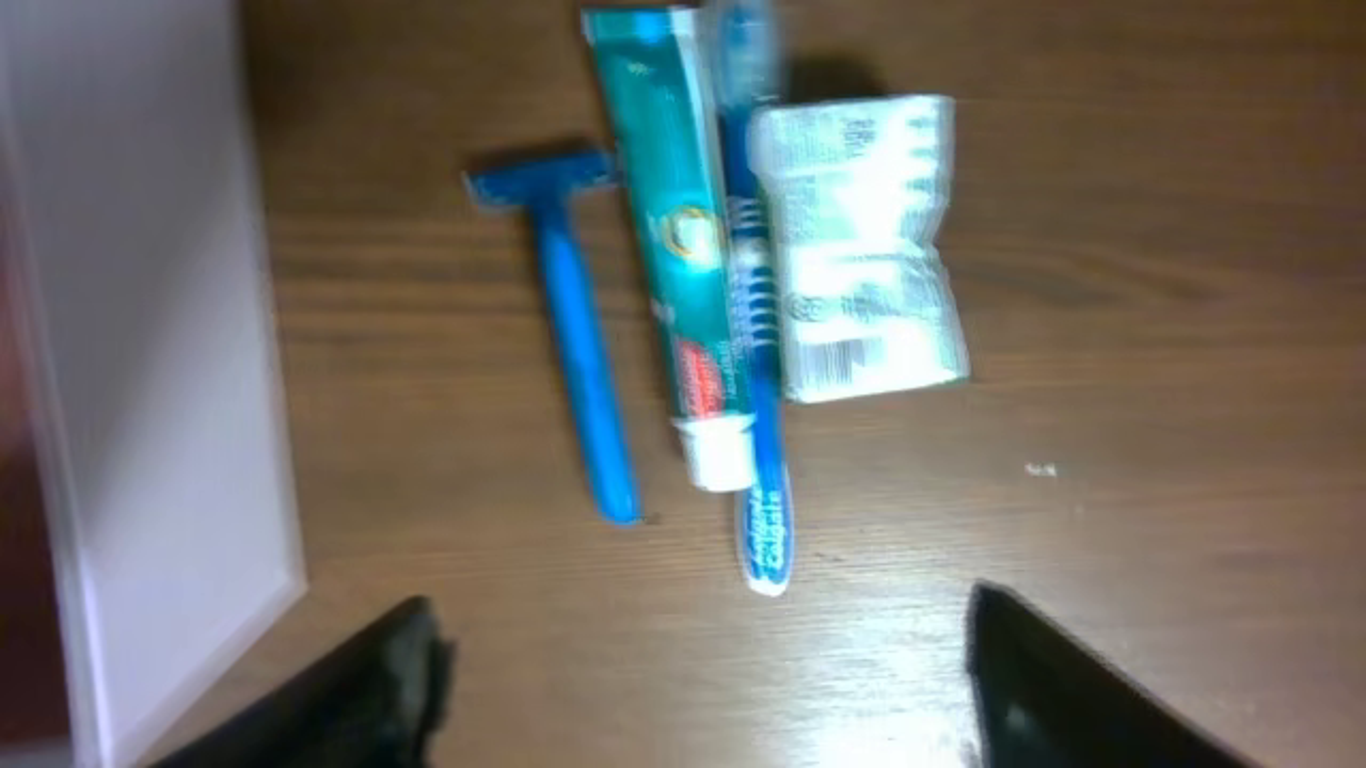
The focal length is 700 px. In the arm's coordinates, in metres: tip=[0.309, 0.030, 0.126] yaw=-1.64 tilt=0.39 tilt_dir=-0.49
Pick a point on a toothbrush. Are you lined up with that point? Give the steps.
Toothbrush: at (756, 295)
Going straight down, the gripper lands at: (614, 464)
Error right in the picture ≈ 0.043 m
Error up in the picture ≈ 0.053 m
Picture right, in the arm's axes = (cos(yaw), sin(yaw)) = (cos(-1.64), sin(-1.64)) = (-0.069, -0.998)
Picture up, in the arm's axes = (-sin(yaw), cos(yaw)) = (0.998, -0.069)
Move = error right × picture right + error up × picture up = 0.043 × (-0.069, -0.998) + 0.053 × (0.998, -0.069) = (0.050, -0.047) m
Target = tip + move = (0.309, 0.030) + (0.050, -0.047) = (0.359, -0.017) m
Length of the move = √(0.050² + (-0.047)²) = 0.069 m
Lined up (within 0.02 m)? 0.069 ≥ 0.02, so no
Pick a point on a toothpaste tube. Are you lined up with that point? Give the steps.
Toothpaste tube: at (643, 39)
Going straight down, the gripper lands at: (614, 464)
Error right in the picture ≈ 0.009 m
Error up in the picture ≈ 0.129 m
Picture right, in the arm's axes = (cos(yaw), sin(yaw)) = (cos(-1.64), sin(-1.64)) = (-0.069, -0.998)
Picture up, in the arm's axes = (-sin(yaw), cos(yaw)) = (0.998, -0.069)
Move = error right × picture right + error up × picture up = 0.009 × (-0.069, -0.998) + 0.129 × (0.998, -0.069) = (0.128, -0.018) m
Target = tip + move = (0.309, 0.030) + (0.128, -0.018) = (0.437, 0.012) m
Length of the move = √(0.128² + (-0.018)²) = 0.129 m
Lined up (within 0.02 m)? 0.129 ≥ 0.02, so no
